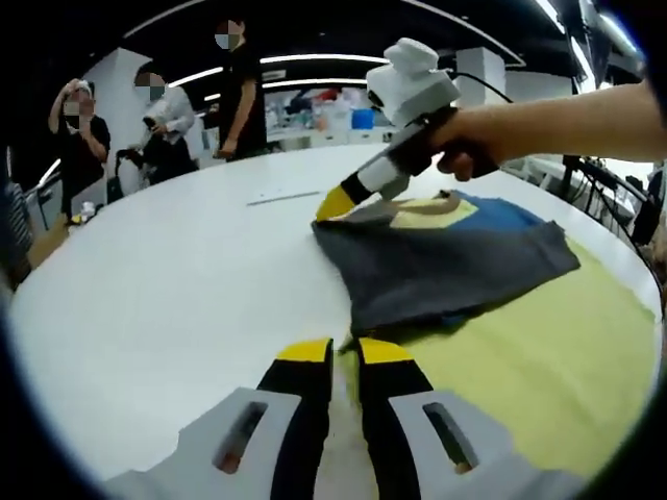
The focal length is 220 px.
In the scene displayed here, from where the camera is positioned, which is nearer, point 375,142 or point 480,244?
point 480,244

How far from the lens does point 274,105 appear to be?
4.625 metres

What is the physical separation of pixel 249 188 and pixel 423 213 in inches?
14.22

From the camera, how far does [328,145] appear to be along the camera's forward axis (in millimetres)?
2115

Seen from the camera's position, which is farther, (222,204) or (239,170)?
(239,170)

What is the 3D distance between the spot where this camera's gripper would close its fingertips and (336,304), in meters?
0.037

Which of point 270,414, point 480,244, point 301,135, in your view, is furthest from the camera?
point 301,135

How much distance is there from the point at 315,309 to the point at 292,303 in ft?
0.064

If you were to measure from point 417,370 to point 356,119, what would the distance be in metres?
2.573

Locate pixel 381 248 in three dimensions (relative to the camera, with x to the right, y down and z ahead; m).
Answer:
(0.037, 0.002, 0.209)

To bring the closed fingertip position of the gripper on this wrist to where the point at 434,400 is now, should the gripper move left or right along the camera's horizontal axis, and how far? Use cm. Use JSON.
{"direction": "right", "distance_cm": 3.4}

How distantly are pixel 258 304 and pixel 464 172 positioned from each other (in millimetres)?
220

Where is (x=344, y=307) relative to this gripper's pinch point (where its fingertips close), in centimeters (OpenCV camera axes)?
(0.4, -0.6, 3.4)

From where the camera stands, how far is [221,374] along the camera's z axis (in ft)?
0.354

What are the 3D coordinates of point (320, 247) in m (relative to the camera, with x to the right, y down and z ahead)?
(-0.023, 0.001, 0.228)

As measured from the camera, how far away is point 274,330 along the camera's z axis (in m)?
0.141

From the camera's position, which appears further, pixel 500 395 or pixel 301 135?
pixel 301 135

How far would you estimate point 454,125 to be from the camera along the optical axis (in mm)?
155

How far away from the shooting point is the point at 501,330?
0.120 m

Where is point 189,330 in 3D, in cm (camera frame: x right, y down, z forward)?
(-12.3, 6.7, 13.6)

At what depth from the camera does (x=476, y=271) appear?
0.558ft

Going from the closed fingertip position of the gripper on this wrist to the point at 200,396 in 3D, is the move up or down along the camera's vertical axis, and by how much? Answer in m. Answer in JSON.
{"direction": "down", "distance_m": 0.042}

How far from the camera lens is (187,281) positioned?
0.616 feet

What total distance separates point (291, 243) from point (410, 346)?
16.6cm

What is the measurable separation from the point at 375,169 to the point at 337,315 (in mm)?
125

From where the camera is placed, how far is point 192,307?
0.157m

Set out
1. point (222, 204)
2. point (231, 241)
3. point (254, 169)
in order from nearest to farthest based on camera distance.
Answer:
point (231, 241) → point (222, 204) → point (254, 169)
